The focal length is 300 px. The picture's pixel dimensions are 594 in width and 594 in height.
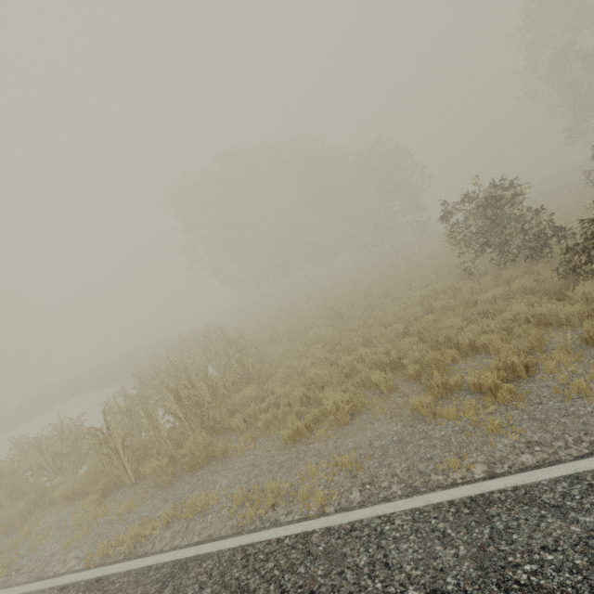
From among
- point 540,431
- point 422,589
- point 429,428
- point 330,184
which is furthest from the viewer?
point 330,184

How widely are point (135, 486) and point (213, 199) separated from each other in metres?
30.2

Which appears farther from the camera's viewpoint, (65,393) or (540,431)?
(65,393)

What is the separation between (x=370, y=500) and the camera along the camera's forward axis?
4.16 m

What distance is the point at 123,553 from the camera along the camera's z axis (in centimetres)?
503

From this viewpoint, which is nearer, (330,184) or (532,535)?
(532,535)

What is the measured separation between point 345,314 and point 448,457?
10.3 m

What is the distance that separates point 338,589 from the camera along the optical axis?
3094mm

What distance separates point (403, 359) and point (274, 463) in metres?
4.34

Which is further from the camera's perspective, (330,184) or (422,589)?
(330,184)

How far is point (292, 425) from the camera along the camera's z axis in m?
6.28

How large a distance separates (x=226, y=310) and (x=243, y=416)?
34.9 m

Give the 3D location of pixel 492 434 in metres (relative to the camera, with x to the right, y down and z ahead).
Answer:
(2.95, 2.08, 4.48)

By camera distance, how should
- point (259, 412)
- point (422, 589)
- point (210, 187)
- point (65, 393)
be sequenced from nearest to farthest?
point (422, 589) → point (259, 412) → point (65, 393) → point (210, 187)

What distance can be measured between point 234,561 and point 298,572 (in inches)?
40.1

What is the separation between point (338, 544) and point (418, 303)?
9569 mm

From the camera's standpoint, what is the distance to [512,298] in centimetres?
873

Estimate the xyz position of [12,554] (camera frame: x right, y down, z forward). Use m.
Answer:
(-6.05, 5.48, 6.32)

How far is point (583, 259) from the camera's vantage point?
7.45 metres

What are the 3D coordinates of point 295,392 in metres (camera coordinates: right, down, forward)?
(-0.04, 2.59, 8.07)

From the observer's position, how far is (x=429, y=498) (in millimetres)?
3727

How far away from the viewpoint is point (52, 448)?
963cm
